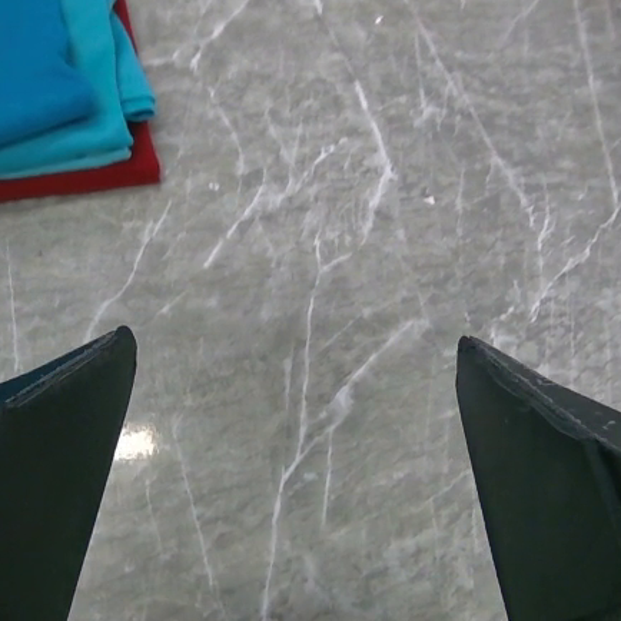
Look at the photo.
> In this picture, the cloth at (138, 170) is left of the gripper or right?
Left
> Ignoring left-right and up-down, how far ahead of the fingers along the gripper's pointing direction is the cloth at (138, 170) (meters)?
0.218 m
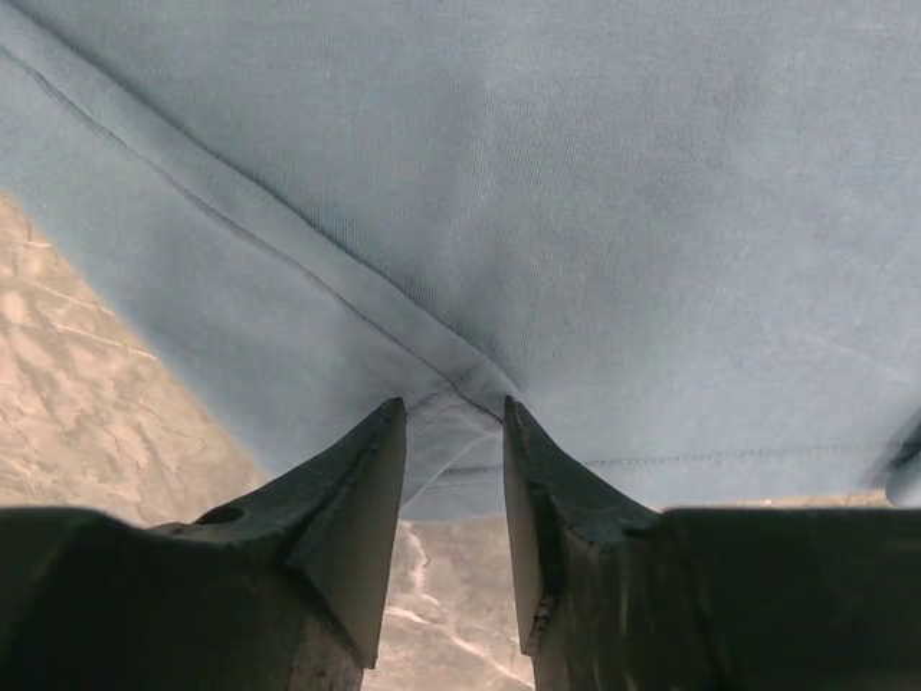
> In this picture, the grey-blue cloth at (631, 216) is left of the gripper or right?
Right
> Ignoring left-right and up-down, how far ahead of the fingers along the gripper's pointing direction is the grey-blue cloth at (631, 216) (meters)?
0.022 m
